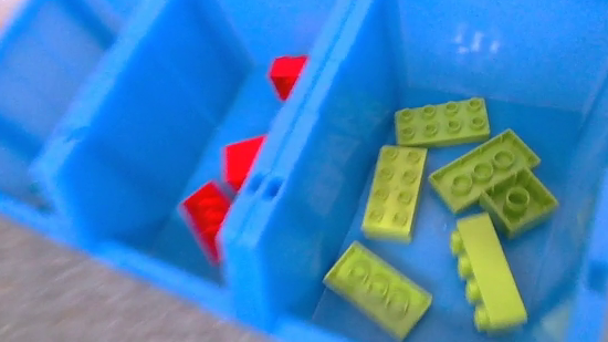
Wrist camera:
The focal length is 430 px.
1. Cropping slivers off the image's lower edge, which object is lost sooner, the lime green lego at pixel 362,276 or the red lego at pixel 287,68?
The lime green lego
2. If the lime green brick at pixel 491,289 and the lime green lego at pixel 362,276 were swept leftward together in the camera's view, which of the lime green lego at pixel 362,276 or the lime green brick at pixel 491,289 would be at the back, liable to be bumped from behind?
The lime green brick
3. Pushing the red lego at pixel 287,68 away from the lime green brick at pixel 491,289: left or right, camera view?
Left
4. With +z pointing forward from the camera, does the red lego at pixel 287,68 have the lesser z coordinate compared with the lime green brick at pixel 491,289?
No
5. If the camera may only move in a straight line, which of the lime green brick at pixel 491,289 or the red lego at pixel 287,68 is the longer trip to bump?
The red lego
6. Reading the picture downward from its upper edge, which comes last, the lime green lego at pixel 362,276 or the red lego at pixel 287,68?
The lime green lego
